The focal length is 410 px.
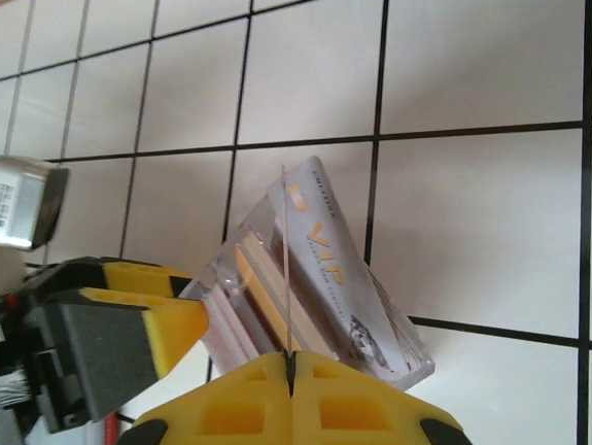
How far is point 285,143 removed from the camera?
26.5 centimetres

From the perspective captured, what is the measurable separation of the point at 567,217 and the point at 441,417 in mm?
167

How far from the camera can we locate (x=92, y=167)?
0.351 m

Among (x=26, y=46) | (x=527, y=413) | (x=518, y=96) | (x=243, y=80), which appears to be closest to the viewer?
(x=527, y=413)

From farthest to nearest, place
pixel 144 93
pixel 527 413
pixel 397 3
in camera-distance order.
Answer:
pixel 144 93
pixel 397 3
pixel 527 413

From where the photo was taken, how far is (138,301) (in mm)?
198

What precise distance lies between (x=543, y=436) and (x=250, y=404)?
0.175m

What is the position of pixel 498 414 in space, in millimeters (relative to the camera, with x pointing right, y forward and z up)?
(94, 190, -89)

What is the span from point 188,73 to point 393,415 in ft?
1.004

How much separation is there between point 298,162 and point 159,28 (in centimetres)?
18.8

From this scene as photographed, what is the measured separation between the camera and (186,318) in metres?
0.204

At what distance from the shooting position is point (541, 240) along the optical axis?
0.193m

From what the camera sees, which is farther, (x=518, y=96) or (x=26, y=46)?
(x=26, y=46)

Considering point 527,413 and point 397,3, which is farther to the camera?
point 397,3

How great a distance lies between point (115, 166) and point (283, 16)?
18.0 centimetres

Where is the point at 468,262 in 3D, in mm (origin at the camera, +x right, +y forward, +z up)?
(87, 206, -20)

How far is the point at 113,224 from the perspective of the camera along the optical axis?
327 mm

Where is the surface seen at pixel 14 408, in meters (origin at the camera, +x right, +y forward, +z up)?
(-0.124, 0.172, -0.082)

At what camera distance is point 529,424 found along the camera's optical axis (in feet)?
0.604

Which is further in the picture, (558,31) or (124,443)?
(558,31)

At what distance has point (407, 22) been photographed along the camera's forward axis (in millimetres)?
240

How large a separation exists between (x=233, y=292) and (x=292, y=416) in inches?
5.49

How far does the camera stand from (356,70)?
249 mm
